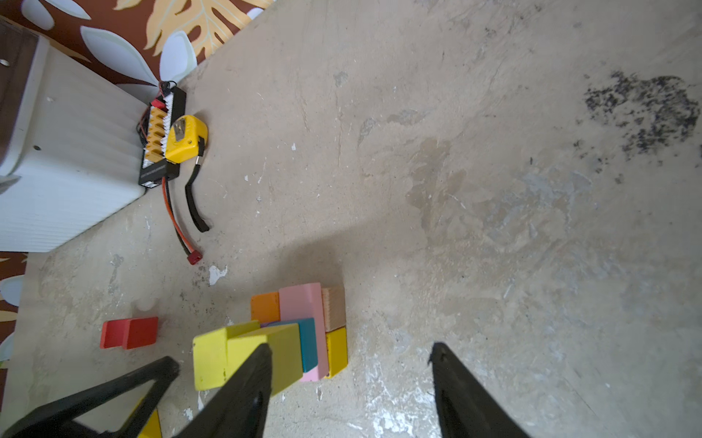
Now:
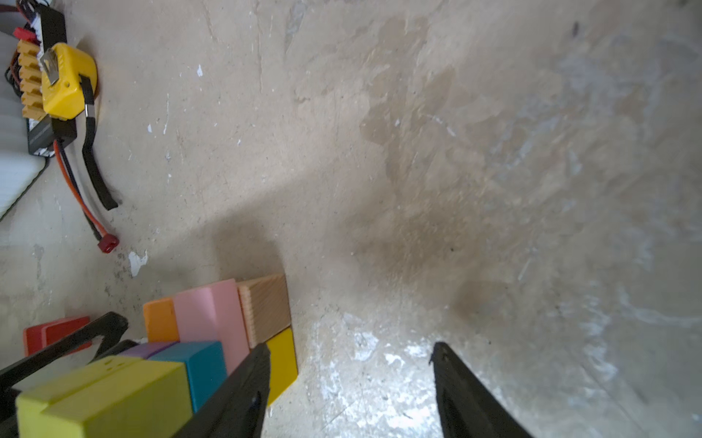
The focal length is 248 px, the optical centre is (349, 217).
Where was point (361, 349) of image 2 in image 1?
[398, 343]
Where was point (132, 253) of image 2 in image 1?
[213, 266]
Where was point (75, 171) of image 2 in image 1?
[172, 200]
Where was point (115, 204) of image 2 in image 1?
[208, 228]
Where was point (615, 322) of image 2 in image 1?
[560, 325]
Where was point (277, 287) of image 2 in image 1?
[340, 295]
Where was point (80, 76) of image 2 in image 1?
[199, 137]
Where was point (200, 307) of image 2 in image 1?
[301, 297]
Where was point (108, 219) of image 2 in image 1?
[195, 239]
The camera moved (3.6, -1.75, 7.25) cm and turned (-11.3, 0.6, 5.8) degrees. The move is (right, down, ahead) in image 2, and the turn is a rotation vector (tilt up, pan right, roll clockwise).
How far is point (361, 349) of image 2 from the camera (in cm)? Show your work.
Same point in image 1: (398, 343)
Lens distortion: small, but non-square pixels can throw off triangulation
Estimated depth ≈ 13.1 cm
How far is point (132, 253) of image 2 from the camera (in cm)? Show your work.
Same point in image 1: (213, 266)
Lens distortion: small
With the camera's turn undone = (213, 266) rotated by (11.3, -0.6, -5.8) degrees = (216, 230)
Disparity in x = 216 − 132 = 84 px
Pixels from centre = 216 − 349 = -133 px
Depth = (focal length × move right − pixels from centre × move ahead) ÷ disparity = (248 × 3.6 − (-133) × 7.25) ÷ 84 = (892.8 − (-964.25)) ÷ 84 = 1857.05 ÷ 84 = 22.1 cm
